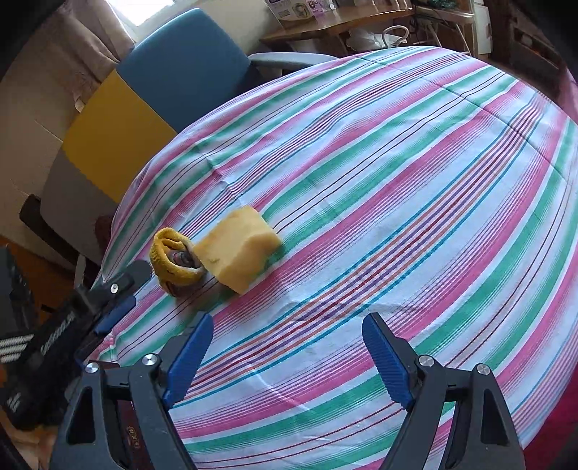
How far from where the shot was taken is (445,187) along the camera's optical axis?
15.1 centimetres

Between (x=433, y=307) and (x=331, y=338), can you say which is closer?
(x=433, y=307)

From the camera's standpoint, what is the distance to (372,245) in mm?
164

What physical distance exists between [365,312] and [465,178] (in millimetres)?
151

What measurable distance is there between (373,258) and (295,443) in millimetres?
159

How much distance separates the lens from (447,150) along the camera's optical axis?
0.159 meters

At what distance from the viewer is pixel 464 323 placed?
110 mm

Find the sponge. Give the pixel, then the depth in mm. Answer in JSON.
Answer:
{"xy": [237, 251], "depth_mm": 180}

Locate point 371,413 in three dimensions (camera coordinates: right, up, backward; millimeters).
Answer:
(58, -110, -115)

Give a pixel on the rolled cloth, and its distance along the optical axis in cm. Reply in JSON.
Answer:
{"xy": [173, 262], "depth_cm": 19.3}

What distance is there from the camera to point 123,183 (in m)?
0.658

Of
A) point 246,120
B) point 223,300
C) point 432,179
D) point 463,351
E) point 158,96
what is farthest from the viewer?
point 158,96

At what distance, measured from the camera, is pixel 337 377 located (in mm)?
138

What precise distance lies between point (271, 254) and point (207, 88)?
72.5cm

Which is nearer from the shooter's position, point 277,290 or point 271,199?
point 277,290

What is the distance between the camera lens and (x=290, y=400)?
14.4 cm

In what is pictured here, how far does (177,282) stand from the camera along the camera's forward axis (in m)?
0.205

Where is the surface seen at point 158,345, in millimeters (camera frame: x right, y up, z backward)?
(-161, -116, -227)

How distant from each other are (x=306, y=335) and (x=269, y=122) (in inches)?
11.17
